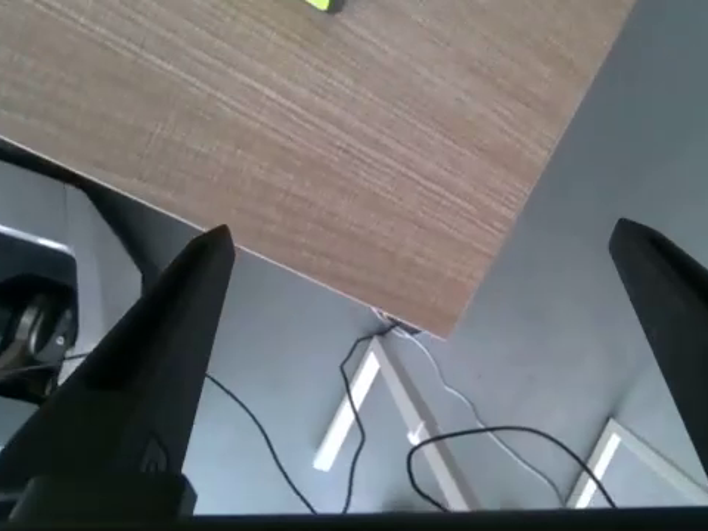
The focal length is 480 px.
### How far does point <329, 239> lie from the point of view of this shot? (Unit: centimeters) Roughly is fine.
26 cm

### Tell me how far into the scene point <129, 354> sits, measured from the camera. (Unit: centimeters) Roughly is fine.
8 cm

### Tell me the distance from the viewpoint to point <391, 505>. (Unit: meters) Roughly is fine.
1.14 m

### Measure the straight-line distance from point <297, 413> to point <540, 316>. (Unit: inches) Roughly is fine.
24 in

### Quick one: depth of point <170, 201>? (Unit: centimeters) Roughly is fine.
25 cm

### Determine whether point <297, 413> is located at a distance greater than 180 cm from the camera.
no

